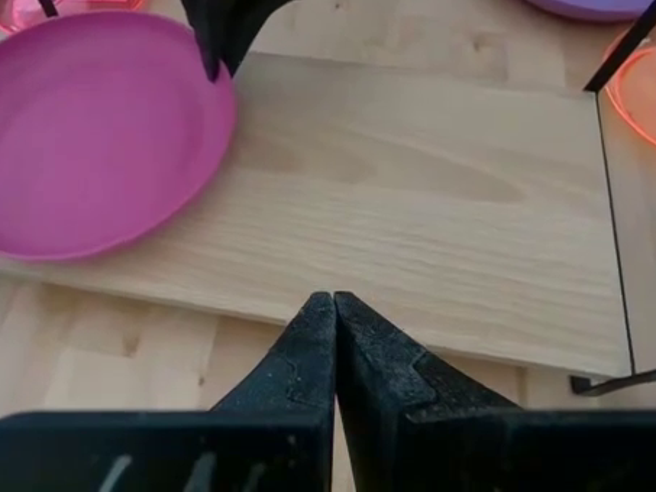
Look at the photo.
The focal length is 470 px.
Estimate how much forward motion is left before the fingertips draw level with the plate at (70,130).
approximately 21.4 centimeters
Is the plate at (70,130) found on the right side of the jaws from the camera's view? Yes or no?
no
